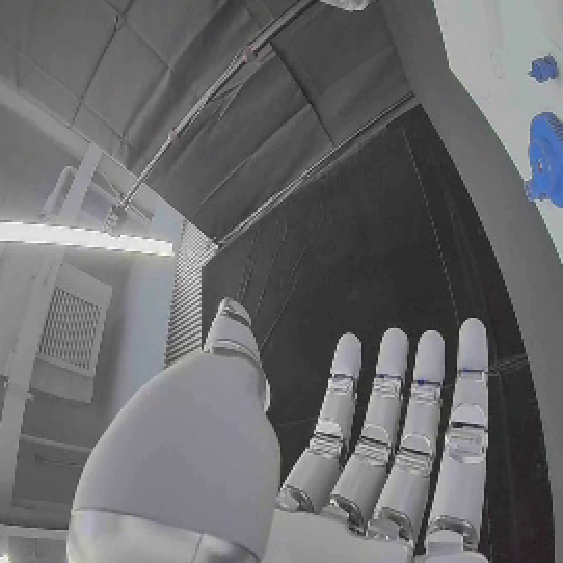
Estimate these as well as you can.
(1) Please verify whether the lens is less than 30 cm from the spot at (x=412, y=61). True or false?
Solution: false
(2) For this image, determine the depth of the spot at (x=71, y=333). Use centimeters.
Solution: Its depth is about 138 cm.
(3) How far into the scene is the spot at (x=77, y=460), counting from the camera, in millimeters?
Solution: Somewhere near 1159 mm.
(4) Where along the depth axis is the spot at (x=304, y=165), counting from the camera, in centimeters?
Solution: I'd say 101 cm.
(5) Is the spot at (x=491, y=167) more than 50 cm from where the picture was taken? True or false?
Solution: false
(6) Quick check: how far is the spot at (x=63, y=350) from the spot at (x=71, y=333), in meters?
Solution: Approximately 0.10 m.
